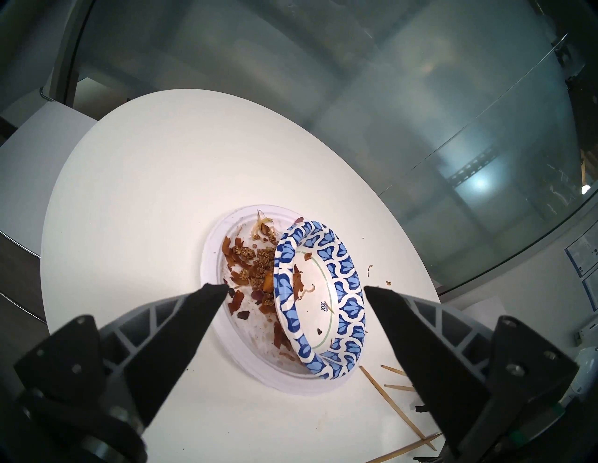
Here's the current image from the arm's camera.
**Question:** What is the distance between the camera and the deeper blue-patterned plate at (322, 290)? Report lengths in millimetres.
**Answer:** Approximately 328 mm.

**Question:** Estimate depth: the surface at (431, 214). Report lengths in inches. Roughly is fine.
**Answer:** Approximately 46 in.

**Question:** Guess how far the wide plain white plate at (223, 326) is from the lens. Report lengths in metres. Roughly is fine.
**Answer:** Approximately 0.20 m.

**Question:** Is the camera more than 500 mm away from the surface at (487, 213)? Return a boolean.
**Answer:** True

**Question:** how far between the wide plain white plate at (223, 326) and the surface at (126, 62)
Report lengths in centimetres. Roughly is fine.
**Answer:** Approximately 98 cm.

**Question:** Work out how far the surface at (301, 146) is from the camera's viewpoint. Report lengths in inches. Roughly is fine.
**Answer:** Approximately 25 in.

